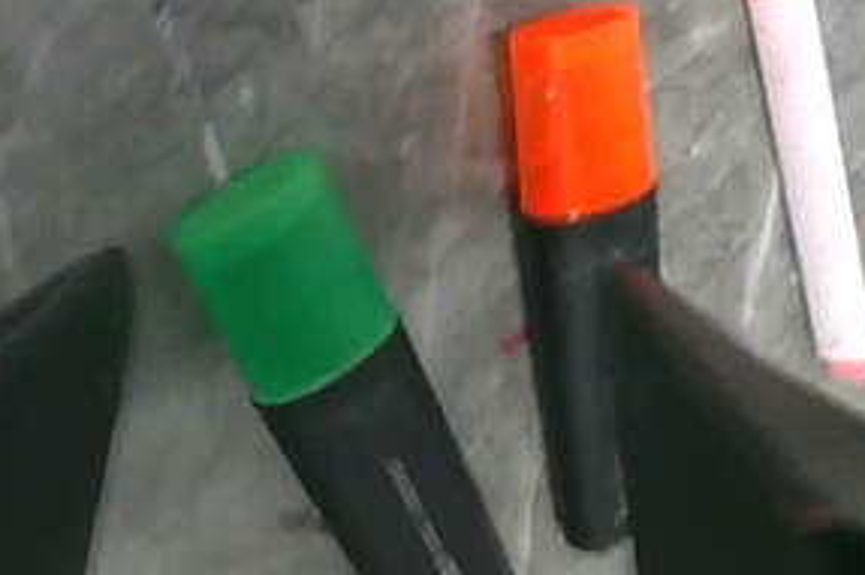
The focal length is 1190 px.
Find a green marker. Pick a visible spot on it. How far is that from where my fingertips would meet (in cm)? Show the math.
Where the fingertips would meet: at (370, 290), depth ≈ 14.9 cm
Green marker: at (399, 504), depth ≈ 19.7 cm
Ahead = object depth - fingertip depth = 19.7 - 14.9 = 4.8 cm
Right of the fingertips ≈ 0.3 cm
Down from the fingertips ≈ 4.1 cm
Total distance = sqrt(ahead^2 + right^2 + down^2) = sqrt(4.8^2 + 0.3^2 + 4.1^2) = 6.3 cm
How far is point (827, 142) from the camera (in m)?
0.24
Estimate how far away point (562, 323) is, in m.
0.21
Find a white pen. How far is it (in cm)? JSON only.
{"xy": [815, 173], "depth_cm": 24.1}
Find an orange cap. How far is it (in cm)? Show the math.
Location: (580, 112)
Opposite edges: (568, 10), (590, 216)
Apparent size = sqrt((590 - 568)^2 + (216 - 10)^2) = 207 px
True size ≈ 3.6 cm
Distance = focal length * true size / apparent size = 1190 * 3.6 / 207 = 20.7 cm
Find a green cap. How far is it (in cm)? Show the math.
Location: (278, 281)
Opposite edges: (234, 179), (335, 381)
Apparent size = sqrt((335 - 234)^2 + (381 - 179)^2) = 226 px
True size ≈ 3.5 cm
Distance = focal length * true size / apparent size = 1190 * 3.5 / 226 = 18.4 cm
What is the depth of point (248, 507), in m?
0.20
